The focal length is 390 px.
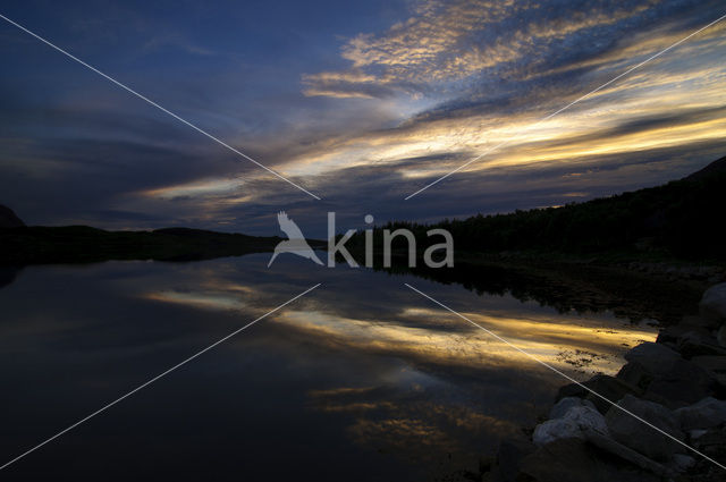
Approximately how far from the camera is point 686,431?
17.1 feet

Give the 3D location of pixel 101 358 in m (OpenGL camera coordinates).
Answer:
(-6.37, -2.87, -9.53)

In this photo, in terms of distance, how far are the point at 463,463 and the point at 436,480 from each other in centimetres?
56

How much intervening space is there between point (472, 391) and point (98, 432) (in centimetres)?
649

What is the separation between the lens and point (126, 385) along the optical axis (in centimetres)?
795

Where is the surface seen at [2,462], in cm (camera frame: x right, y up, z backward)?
(-492, -302, -534)

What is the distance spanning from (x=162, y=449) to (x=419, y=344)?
7.17 metres

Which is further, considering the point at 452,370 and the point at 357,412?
the point at 452,370

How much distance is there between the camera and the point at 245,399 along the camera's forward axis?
732 cm

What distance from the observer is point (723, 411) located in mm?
5289

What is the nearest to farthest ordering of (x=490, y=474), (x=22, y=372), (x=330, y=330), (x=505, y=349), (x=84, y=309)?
(x=490, y=474)
(x=22, y=372)
(x=505, y=349)
(x=330, y=330)
(x=84, y=309)

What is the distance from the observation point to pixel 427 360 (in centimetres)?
975

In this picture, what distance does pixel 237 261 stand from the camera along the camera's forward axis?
51906 mm

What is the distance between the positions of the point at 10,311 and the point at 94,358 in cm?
869

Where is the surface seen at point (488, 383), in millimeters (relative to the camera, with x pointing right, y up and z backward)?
(2593, -2957, -8094)

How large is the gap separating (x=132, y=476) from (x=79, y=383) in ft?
12.9

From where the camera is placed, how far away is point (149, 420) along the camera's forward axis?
652cm

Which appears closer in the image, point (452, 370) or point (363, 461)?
point (363, 461)

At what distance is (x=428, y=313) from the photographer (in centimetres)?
1591

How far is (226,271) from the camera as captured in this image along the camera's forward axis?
3516 cm

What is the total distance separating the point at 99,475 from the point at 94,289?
20125 millimetres

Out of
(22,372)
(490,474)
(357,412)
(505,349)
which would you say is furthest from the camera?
(505,349)

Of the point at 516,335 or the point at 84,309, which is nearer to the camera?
the point at 516,335
